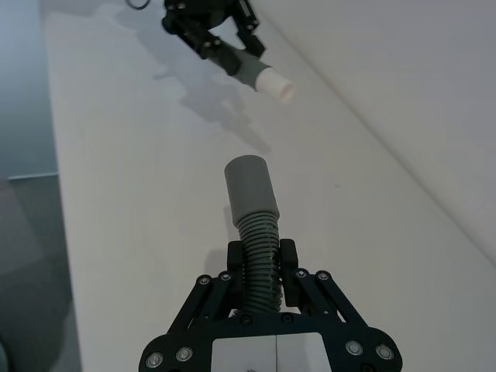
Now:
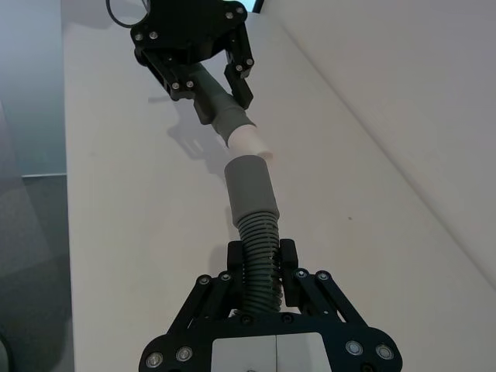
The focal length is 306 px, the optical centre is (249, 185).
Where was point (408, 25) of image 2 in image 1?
[383, 1]
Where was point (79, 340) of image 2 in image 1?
[79, 297]
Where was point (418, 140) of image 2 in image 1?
[399, 112]
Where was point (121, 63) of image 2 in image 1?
[105, 47]
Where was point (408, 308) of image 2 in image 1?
[395, 264]
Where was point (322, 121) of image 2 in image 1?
[305, 98]
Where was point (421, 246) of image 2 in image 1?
[406, 209]
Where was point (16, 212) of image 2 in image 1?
[5, 214]
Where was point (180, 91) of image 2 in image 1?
moved
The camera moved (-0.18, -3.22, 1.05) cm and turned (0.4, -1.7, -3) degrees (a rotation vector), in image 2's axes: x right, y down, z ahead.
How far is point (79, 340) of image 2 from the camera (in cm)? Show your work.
In image 1: (79, 297)
Lens distortion: small
Without the rotation = (79, 297) rotated by (-0.4, 1.7, 3) degrees = (85, 289)
Disparity in y = 289 − 340 = -51 px
Pixels from centre = 289 − 185 = 104 px
Depth = (focal length × move down − pixels from centre × move ahead) / disparity = (306 × (-3.22) − 104 × 1.05) / (-51) = (-985.32 − 109.2) / (-51) = -1094.52 / (-51) = 21.5 cm
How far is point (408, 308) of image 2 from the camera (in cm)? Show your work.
In image 1: (395, 264)
Lens distortion: small
Without the rotation = (395, 264) rotated by (-0.4, 1.7, 3) degrees = (402, 275)
Disparity in y = 275 − 308 = -33 px
Pixels from centre = 275 − 185 = 90 px
Depth = (focal length × move down − pixels from centre × move ahead) / disparity = (306 × (-3.22) − 90 × 1.05) / (-33) = (-985.32 − 94.5) / (-33) = -1079.82 / (-33) = 32.7 cm
